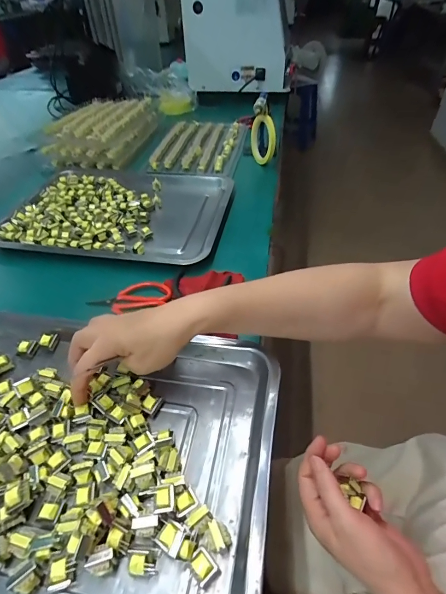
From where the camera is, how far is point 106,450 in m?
0.31

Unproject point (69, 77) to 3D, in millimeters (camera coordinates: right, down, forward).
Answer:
(-480, -687, 1068)

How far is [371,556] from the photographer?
0.27 meters

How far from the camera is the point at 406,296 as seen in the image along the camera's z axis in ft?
1.08

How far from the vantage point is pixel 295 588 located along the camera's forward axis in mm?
423

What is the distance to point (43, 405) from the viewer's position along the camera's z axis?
33.8 cm

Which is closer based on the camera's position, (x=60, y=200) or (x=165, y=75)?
(x=60, y=200)

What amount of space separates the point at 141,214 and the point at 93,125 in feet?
1.06

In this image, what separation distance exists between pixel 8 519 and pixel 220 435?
0.18 m

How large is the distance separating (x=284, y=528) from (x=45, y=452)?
1.054 feet

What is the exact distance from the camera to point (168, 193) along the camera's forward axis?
68.8 centimetres

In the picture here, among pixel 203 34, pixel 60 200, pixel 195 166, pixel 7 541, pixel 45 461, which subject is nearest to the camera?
pixel 7 541

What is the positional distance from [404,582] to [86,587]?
240mm

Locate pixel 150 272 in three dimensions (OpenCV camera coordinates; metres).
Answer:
(-0.109, -0.037, 0.517)

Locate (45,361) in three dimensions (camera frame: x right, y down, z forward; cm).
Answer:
(-20.8, 7.6, 40.2)

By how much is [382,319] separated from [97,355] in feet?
0.91

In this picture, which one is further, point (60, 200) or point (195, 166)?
point (195, 166)

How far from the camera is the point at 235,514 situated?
27.8cm

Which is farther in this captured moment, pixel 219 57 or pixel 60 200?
pixel 219 57

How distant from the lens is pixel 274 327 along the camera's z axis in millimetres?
343

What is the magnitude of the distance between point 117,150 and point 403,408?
0.86 metres

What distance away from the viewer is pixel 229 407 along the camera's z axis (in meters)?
0.35

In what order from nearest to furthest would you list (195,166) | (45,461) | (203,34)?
1. (45,461)
2. (195,166)
3. (203,34)
